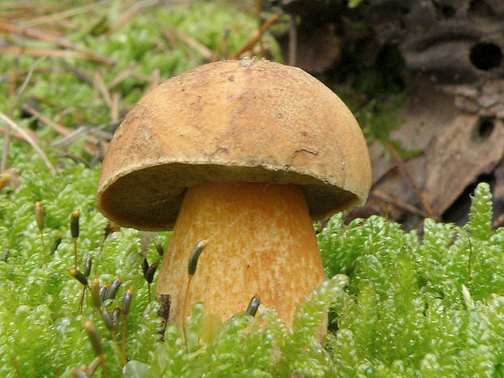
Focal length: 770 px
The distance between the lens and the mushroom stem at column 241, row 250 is 11 cm.
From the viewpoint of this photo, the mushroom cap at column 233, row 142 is 10 cm away.
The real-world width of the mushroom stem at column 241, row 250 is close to 2 cm.
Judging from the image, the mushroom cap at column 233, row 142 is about 3 cm long.
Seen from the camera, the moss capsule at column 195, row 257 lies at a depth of 10 cm.
